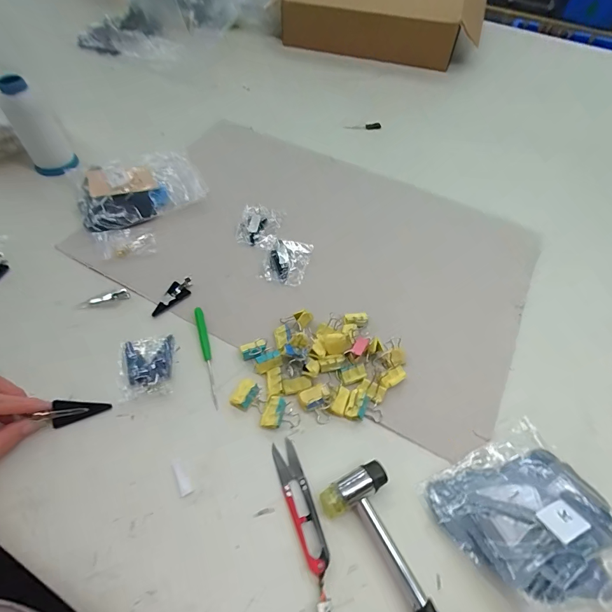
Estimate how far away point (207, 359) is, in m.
0.384
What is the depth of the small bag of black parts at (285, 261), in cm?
46.8
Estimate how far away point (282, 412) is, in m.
0.349
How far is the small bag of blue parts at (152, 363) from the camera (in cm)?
38.1
